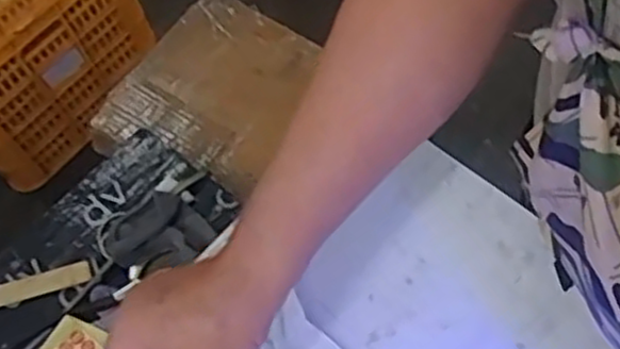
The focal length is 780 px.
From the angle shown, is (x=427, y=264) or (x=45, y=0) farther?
(x=45, y=0)

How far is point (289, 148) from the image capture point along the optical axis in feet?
1.462

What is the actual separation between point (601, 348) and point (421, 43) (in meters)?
0.305

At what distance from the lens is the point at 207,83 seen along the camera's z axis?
97.4 cm

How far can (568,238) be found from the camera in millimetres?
403

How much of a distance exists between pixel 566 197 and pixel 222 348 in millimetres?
212

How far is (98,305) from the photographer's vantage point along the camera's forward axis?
769 millimetres

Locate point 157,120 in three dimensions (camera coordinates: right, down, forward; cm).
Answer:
(-18.3, -6.5, 95.0)

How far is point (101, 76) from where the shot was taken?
1.641 meters

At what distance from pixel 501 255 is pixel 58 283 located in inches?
17.17

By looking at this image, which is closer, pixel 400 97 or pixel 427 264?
pixel 400 97

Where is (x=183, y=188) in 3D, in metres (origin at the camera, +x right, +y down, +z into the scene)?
(-0.130, 0.015, 0.815)

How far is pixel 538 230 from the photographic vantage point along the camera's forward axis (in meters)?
0.641

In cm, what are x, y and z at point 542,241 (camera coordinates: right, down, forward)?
(19.1, 5.5, 63.6)

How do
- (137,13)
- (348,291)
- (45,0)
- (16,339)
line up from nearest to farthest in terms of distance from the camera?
(348,291) < (16,339) < (45,0) < (137,13)

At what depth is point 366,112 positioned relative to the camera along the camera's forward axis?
17.54 inches

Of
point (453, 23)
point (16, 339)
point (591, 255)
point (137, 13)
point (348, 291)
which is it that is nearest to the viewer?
point (591, 255)

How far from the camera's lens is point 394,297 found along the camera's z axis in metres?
0.629

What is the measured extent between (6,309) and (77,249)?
87 mm

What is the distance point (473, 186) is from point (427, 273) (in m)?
0.087

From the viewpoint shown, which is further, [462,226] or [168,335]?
[462,226]

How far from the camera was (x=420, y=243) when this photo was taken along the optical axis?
649mm

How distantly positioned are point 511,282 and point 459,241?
0.176ft
